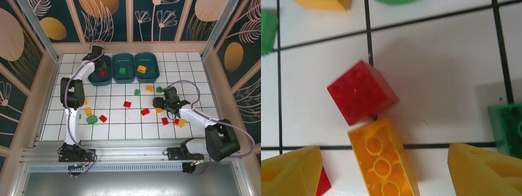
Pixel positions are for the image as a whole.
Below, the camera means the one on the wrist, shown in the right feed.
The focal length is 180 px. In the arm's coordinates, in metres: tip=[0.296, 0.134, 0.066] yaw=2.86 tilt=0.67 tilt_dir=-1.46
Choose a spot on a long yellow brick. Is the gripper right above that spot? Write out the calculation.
Long yellow brick: at (382, 158)
Where the gripper would land: (398, 143)
Offset right in the image ≈ -0.011 m
Offset up in the image ≈ -0.010 m
Image right, in the arm's axes = (cos(yaw), sin(yaw)) = (cos(2.86), sin(2.86)) = (-0.961, 0.278)
Image up, in the arm's axes = (-sin(yaw), cos(yaw)) = (-0.278, -0.961)
Move = offset right × image right + offset up × image up = -0.011 × (-0.961, 0.278) + (-0.010) × (-0.278, -0.961) = (0.013, 0.007) m
Target = tip + move = (0.296, 0.134) + (0.013, 0.007) = (0.309, 0.141) m
Distance to move = √(0.013² + 0.007²) = 0.015 m
Lined up (within 0.02 m)? 0.015 < 0.02, so yes
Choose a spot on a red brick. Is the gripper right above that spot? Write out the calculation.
Red brick: at (362, 92)
Where the gripper would land: (398, 143)
Offset right in the image ≈ -0.018 m
Offset up in the image ≈ 0.034 m
Image right, in the arm's axes = (cos(yaw), sin(yaw)) = (cos(2.86), sin(2.86)) = (-0.961, 0.278)
Image up, in the arm's axes = (-sin(yaw), cos(yaw)) = (-0.278, -0.961)
Move = offset right × image right + offset up × image up = -0.018 × (-0.961, 0.278) + 0.034 × (-0.278, -0.961) = (0.008, -0.038) m
Target = tip + move = (0.296, 0.134) + (0.008, -0.038) = (0.304, 0.096) m
Distance to move = √(0.008² + (-0.038)²) = 0.039 m
Lined up (within 0.02 m)? 0.039 ≥ 0.02, so no
